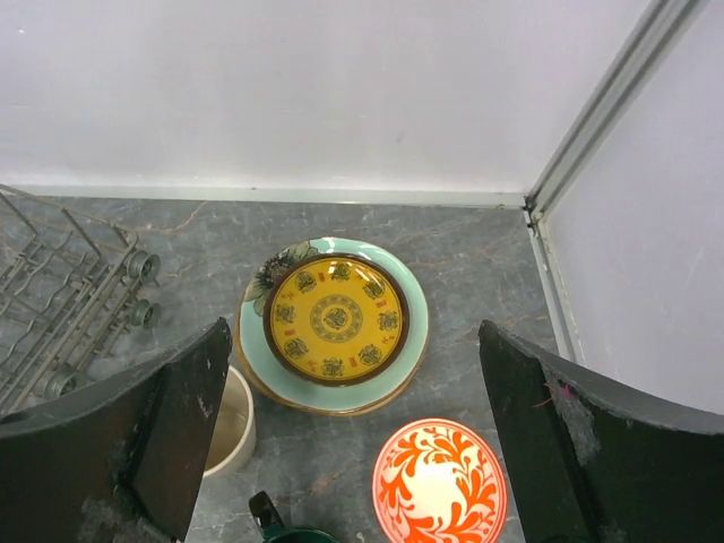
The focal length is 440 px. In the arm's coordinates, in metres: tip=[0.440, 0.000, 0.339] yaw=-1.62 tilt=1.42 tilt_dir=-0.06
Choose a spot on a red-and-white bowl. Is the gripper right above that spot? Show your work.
Red-and-white bowl: pixel (438, 481)
Going straight down, the gripper lands at: (332, 471)
Offset right in the picture ≈ 0.099 m
Offset up in the picture ≈ -0.010 m
Picture right, in the arm's axes = (cos(yaw), sin(yaw)) = (cos(-1.62), sin(-1.62)) = (-0.049, -0.999)
Picture up, in the arm's axes = (-sin(yaw), cos(yaw)) = (0.999, -0.049)
Move = offset right × picture right + offset up × picture up = 0.099 × (-0.049, -0.999) + (-0.010) × (0.999, -0.049) = (-0.015, -0.098) m
Goal = tip + move = (0.440, 0.000) + (-0.015, -0.098) = (0.425, -0.098) m
Length of the move = √((-0.015)² + (-0.098)²) = 0.099 m
Lined up (within 0.02 m)? 0.099 ≥ 0.02, so no
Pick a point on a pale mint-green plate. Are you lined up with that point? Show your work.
Pale mint-green plate: pixel (360, 398)
Going straight down, the gripper lands at: (332, 471)
Offset right in the picture ≈ 0.024 m
Offset up in the picture ≈ 0.059 m
Picture right, in the arm's axes = (cos(yaw), sin(yaw)) = (cos(-1.62), sin(-1.62)) = (-0.049, -0.999)
Picture up, in the arm's axes = (-sin(yaw), cos(yaw)) = (0.999, -0.049)
Move = offset right × picture right + offset up × picture up = 0.024 × (-0.049, -0.999) + 0.059 × (0.999, -0.049) = (0.058, -0.027) m
Goal = tip + move = (0.440, 0.000) + (0.058, -0.027) = (0.498, -0.027) m
Length of the move = √(0.058² + (-0.027)²) = 0.064 m
Lined up (within 0.02 m)? 0.064 ≥ 0.02, so no
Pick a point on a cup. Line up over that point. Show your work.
Cup: pixel (234, 419)
Going straight down, the gripper lands at: (332, 471)
Offset right in the picture ≈ -0.098 m
Offset up in the picture ≈ 0.047 m
Picture right, in the arm's axes = (cos(yaw), sin(yaw)) = (cos(-1.62), sin(-1.62)) = (-0.049, -0.999)
Picture up, in the arm's axes = (-sin(yaw), cos(yaw)) = (0.999, -0.049)
Move = offset right × picture right + offset up × picture up = -0.098 × (-0.049, -0.999) + 0.047 × (0.999, -0.049) = (0.052, 0.096) m
Goal = tip + move = (0.440, 0.000) + (0.052, 0.096) = (0.492, 0.096) m
Length of the move = √(0.052² + 0.096²) = 0.109 m
Lined up before moving (within 0.02 m)? 0.109 ≥ 0.02, so no
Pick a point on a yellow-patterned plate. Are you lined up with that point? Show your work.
Yellow-patterned plate: pixel (335, 313)
Going straight down, the gripper lands at: (332, 471)
Offset right in the picture ≈ -0.001 m
Offset up in the picture ≈ 0.152 m
Picture right, in the arm's axes = (cos(yaw), sin(yaw)) = (cos(-1.62), sin(-1.62)) = (-0.049, -0.999)
Picture up, in the arm's axes = (-sin(yaw), cos(yaw)) = (0.999, -0.049)
Move = offset right × picture right + offset up × picture up = -0.001 × (-0.049, -0.999) + 0.152 × (0.999, -0.049) = (0.152, -0.006) m
Goal = tip + move = (0.440, 0.000) + (0.152, -0.006) = (0.592, -0.006) m
Length of the move = √(0.152² + (-0.006)²) = 0.152 m
Lined up (within 0.02 m)? 0.152 ≥ 0.02, so no
